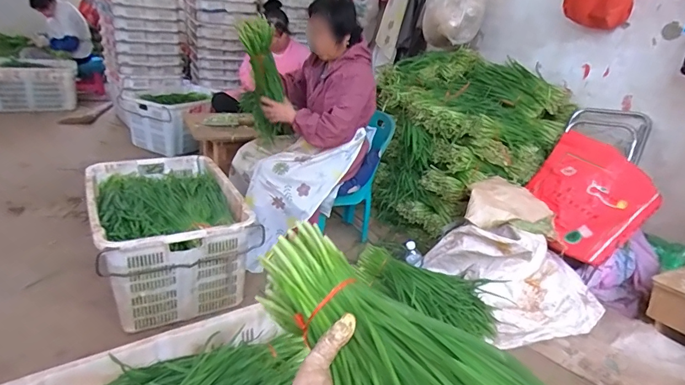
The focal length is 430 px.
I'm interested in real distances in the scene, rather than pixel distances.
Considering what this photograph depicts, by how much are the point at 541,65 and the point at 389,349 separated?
2.230 metres

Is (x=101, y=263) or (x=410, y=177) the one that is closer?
(x=101, y=263)

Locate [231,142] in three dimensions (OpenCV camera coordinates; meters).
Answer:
(-0.554, -0.250, 2.136)

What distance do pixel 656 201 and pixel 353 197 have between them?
1.172 m

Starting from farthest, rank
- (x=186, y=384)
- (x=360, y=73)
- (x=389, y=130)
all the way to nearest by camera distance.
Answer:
(x=389, y=130) → (x=360, y=73) → (x=186, y=384)

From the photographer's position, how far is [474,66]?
2316 millimetres

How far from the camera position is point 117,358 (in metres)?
0.841

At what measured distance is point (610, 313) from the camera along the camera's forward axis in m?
1.703

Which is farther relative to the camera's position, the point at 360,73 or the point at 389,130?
the point at 389,130

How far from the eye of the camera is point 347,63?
166.9 centimetres

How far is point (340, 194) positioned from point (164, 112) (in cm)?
156.3

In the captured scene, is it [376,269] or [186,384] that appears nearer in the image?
[186,384]

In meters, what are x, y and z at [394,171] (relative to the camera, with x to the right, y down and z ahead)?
(0.266, -0.105, 2.170)

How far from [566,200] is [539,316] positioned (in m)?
0.556

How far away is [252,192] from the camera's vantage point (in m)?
1.661

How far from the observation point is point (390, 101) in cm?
215.1

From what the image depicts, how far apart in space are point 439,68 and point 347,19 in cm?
83.8

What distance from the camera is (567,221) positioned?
1753mm

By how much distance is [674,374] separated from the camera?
4.544 feet

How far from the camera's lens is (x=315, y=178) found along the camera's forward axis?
169.1 centimetres

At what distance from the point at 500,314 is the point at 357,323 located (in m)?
1.234

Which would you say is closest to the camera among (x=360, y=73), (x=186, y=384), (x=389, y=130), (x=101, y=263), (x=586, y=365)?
(x=186, y=384)

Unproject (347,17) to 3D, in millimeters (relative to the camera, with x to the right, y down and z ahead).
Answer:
(20, -671, 1638)
